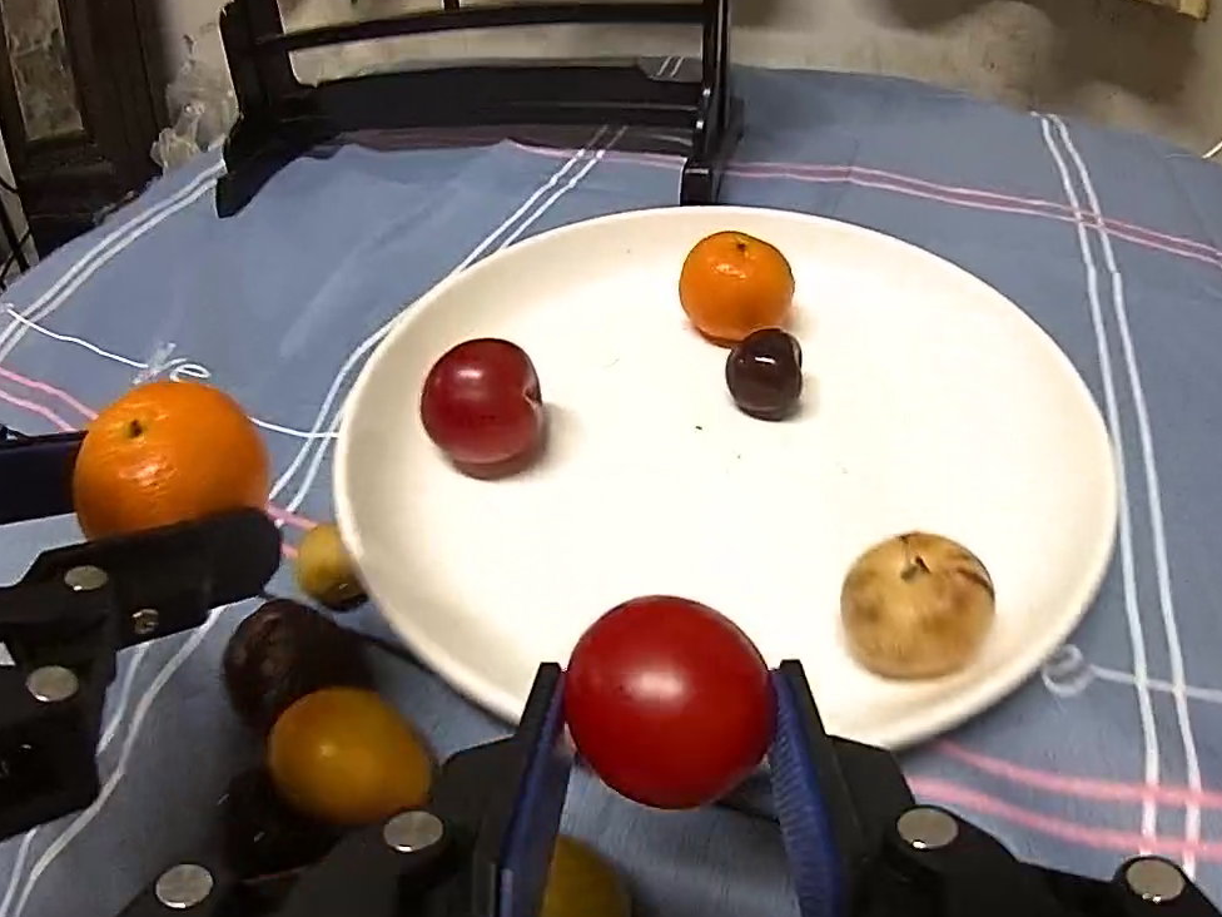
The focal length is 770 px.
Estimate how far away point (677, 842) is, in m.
0.174
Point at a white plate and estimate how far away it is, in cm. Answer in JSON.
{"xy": [947, 415], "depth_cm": 26.7}
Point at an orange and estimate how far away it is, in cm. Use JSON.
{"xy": [168, 455], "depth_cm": 12.2}
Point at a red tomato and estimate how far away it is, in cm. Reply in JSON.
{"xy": [669, 709], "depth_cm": 10.1}
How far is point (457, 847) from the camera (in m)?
0.073
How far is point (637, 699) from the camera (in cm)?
10.2
